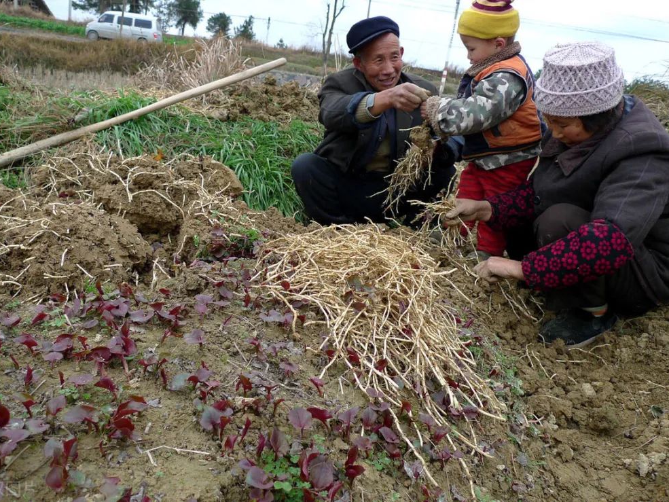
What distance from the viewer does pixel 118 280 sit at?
2.51 metres

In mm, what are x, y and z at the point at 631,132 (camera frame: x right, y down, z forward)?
(1271, -505, 2312)

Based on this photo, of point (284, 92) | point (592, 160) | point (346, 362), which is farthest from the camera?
point (284, 92)

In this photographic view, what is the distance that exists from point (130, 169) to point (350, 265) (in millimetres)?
1654

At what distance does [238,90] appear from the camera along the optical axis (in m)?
5.80

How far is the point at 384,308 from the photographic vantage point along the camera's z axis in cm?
236

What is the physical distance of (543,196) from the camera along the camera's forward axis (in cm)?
274

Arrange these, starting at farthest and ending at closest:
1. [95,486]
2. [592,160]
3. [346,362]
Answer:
1. [592,160]
2. [346,362]
3. [95,486]

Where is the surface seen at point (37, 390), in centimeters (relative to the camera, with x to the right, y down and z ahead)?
(-90, 42, 165)

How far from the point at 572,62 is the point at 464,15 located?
0.88 metres

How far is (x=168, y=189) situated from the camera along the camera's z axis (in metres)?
3.32

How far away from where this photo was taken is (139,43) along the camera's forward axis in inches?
595

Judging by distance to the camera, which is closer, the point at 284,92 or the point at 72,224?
the point at 72,224

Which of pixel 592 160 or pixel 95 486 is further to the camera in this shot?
pixel 592 160

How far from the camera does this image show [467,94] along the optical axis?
3132mm

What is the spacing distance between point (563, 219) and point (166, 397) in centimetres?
189

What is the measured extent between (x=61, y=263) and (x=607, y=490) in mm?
2419

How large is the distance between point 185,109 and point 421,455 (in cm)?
421

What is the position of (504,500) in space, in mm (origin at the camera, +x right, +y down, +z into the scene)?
(589, 867, 1878)

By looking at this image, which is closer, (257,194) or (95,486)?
(95,486)

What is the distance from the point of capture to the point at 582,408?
7.76ft

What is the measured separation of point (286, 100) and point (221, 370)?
431 cm

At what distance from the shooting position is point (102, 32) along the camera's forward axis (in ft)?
76.7
